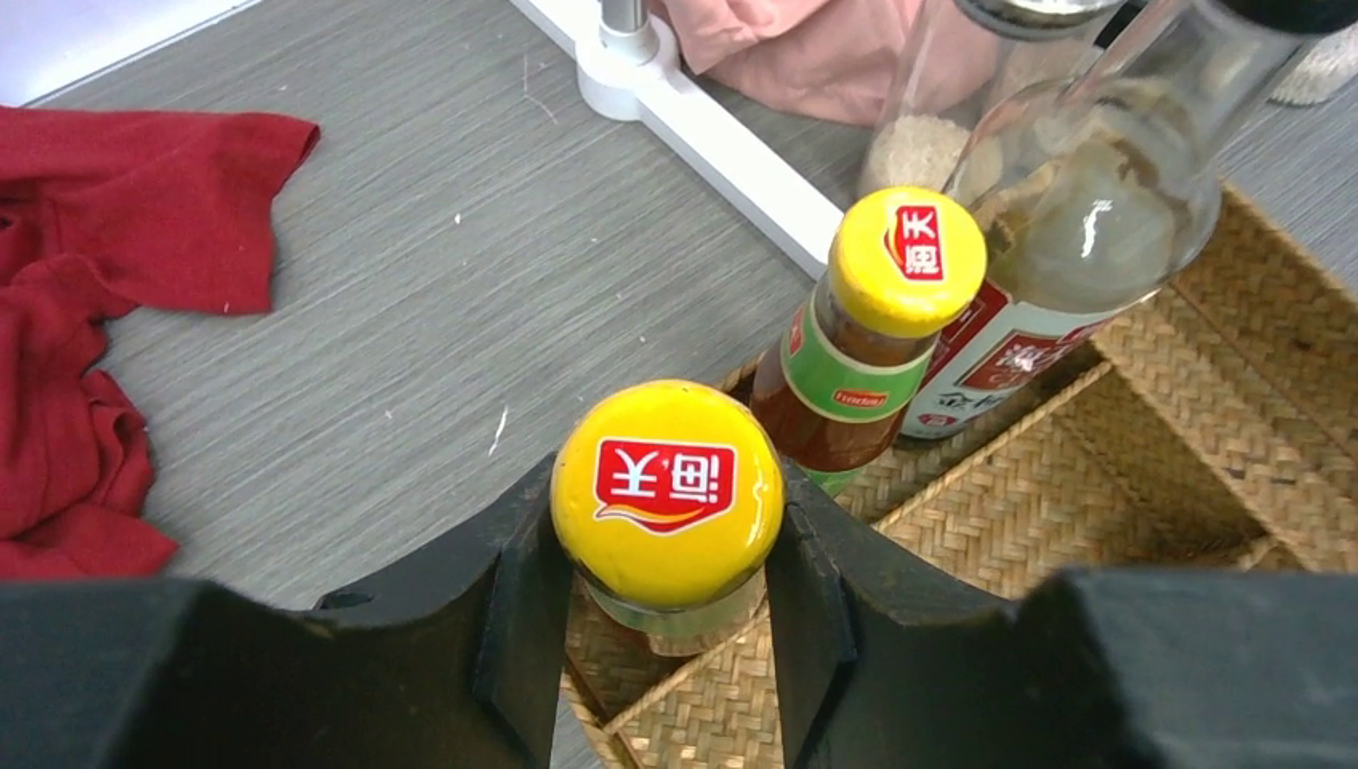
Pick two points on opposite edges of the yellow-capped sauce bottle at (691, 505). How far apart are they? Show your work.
Real size: about 3.6 cm
Edges: (579, 566), (778, 459)
Size in the image = sqrt((778 - 579)^2 + (566 - 459)^2) = 226 px
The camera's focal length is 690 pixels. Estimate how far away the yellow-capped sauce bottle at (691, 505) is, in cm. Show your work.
Distance = focal length * real size / size in the image = 690 * 3.6 / 226 = 11.0 cm
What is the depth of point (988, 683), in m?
0.05
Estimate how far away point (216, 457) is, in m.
0.33
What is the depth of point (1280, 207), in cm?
36.8
